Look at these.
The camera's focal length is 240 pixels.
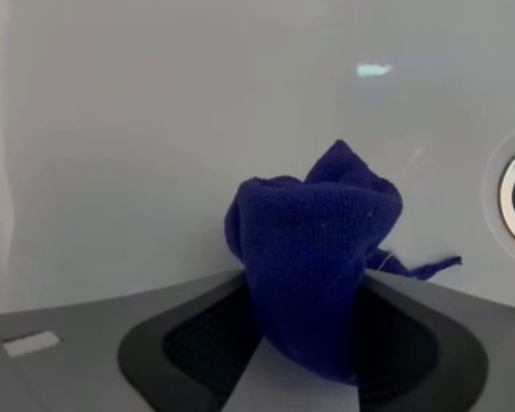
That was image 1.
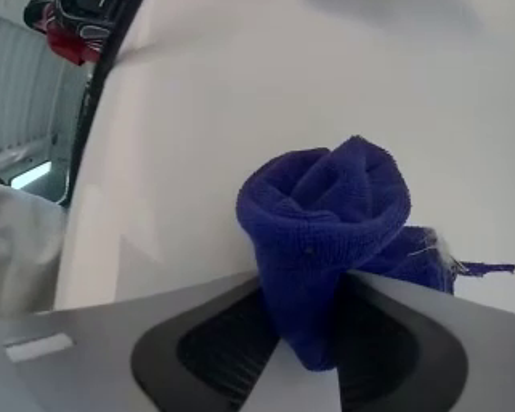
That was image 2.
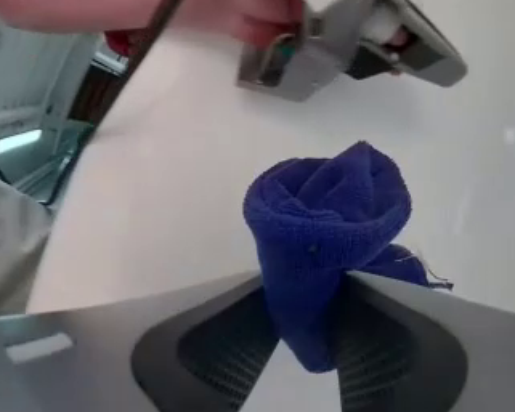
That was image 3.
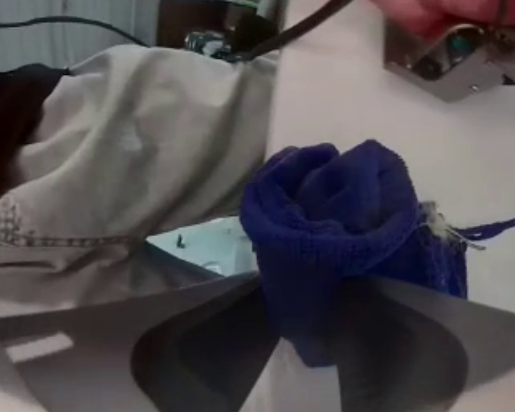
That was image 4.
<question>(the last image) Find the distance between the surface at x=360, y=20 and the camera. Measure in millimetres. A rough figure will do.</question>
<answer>156 mm or so.</answer>
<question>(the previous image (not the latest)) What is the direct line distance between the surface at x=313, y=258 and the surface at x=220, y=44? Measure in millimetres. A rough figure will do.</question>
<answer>About 208 mm apart.</answer>
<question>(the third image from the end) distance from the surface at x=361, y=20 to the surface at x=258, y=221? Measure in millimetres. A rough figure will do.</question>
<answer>Straight line: 165 mm.</answer>
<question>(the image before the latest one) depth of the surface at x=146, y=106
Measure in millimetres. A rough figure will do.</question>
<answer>Maybe 190 mm.</answer>
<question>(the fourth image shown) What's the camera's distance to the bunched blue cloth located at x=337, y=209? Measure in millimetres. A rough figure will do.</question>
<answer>Roughly 68 mm from the viewpoint.</answer>
